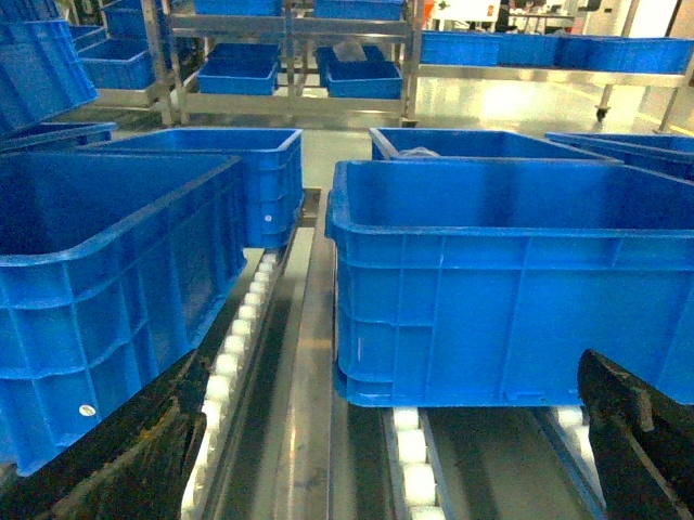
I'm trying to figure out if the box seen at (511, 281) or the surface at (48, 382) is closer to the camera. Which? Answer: The surface at (48, 382)
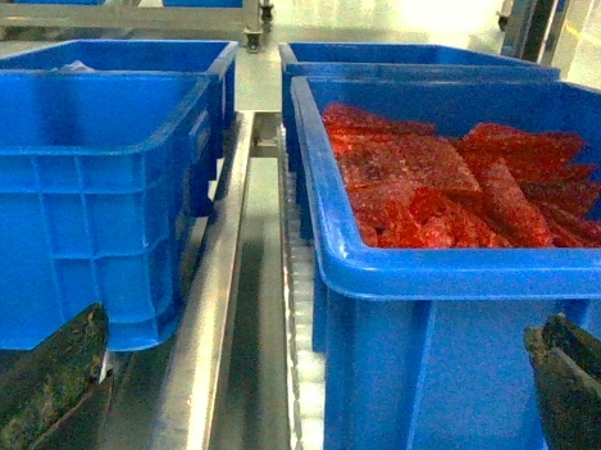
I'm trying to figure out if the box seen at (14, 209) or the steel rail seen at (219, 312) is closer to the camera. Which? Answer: The box
